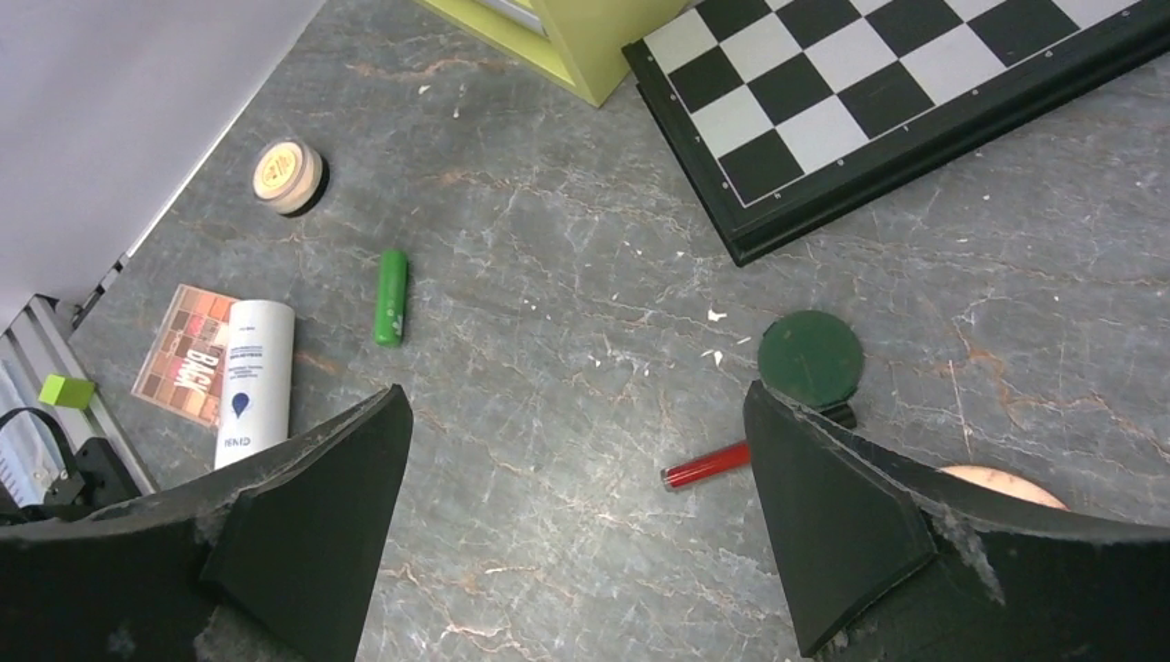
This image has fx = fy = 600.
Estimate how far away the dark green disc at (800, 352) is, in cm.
30.3
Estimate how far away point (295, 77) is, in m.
0.554
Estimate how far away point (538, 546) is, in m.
0.347
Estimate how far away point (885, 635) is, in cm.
8.2
